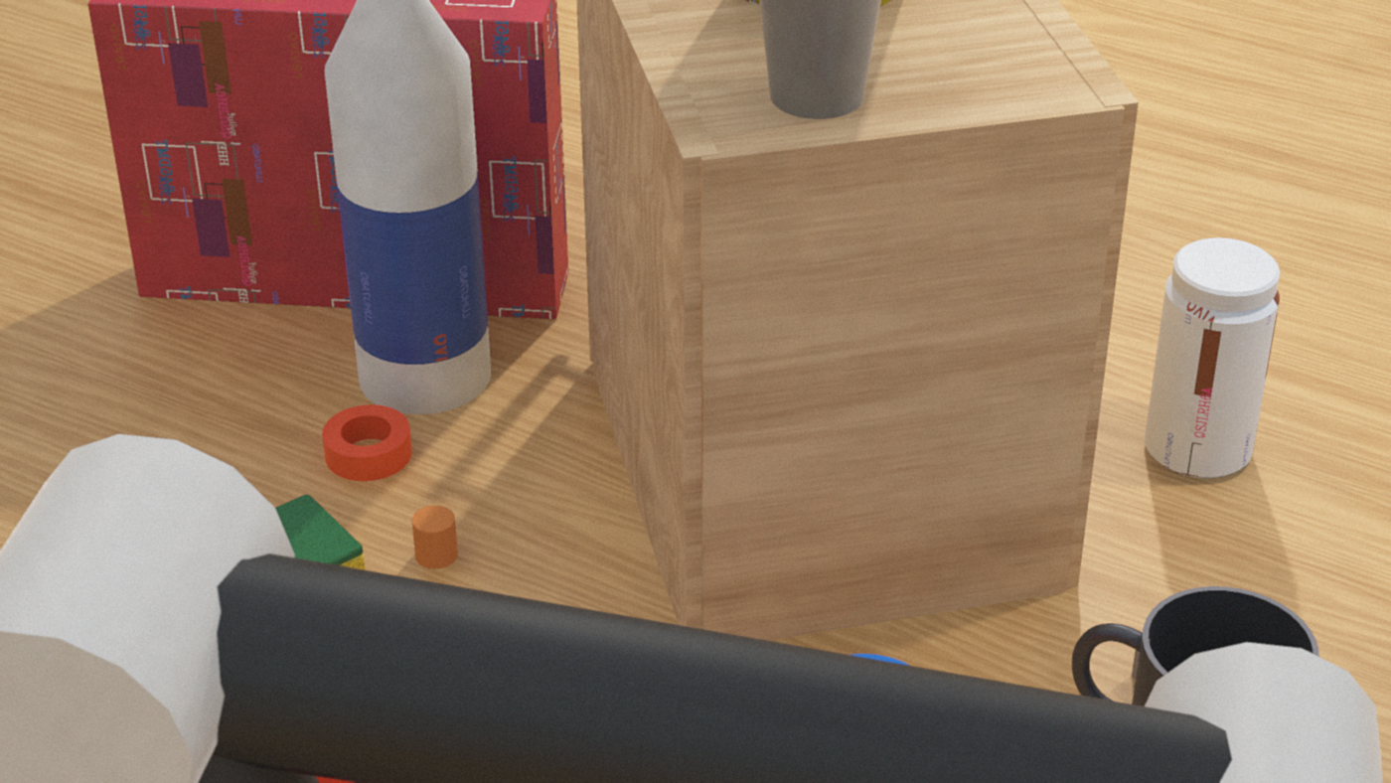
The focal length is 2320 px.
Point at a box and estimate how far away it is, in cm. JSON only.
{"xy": [266, 152], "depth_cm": 154.4}
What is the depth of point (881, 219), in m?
1.183
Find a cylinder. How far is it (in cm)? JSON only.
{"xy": [434, 537], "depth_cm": 137.5}
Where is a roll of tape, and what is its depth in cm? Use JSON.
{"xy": [369, 456], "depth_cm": 144.8}
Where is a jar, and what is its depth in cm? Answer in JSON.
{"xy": [1212, 358], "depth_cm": 139.7}
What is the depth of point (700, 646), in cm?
70.5
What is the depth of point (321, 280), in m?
1.602
